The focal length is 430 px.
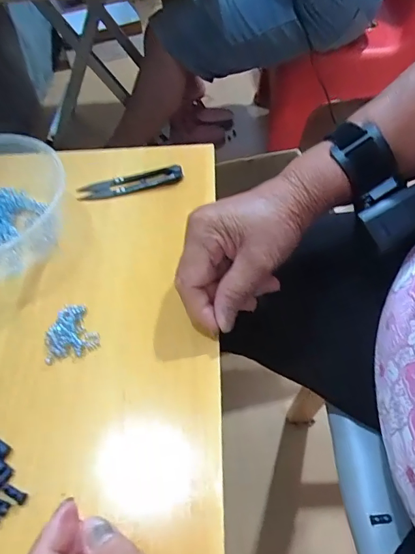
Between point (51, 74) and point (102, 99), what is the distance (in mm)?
197

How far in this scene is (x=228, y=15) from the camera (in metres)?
0.853

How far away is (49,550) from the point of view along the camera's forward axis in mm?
199

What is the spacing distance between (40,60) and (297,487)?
1.314 m

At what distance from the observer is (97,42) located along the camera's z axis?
1.408 m

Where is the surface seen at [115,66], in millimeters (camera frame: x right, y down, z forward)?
(-341, -779, 1594)

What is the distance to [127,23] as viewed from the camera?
1366 millimetres

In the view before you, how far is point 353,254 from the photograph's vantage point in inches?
13.71

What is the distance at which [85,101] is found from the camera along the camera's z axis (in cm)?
129.2

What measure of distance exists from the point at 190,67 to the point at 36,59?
0.594 meters

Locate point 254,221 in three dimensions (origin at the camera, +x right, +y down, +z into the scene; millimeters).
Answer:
(33, -39, 302)

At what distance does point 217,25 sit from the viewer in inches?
34.11

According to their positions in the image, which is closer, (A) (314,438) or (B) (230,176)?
(A) (314,438)

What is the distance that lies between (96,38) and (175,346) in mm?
1373

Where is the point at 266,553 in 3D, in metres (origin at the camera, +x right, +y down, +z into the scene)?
(0.089, 0.416, 0.645)

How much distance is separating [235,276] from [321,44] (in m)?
0.835

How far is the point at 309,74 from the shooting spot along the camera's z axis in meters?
0.994

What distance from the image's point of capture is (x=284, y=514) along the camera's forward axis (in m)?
0.682

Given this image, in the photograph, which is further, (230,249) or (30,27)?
(30,27)

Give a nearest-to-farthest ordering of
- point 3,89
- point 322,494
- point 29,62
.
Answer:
point 322,494, point 3,89, point 29,62

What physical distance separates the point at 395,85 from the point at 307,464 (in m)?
0.610

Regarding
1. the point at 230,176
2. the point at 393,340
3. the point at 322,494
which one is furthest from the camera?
the point at 230,176

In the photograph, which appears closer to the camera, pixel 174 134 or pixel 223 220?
pixel 223 220
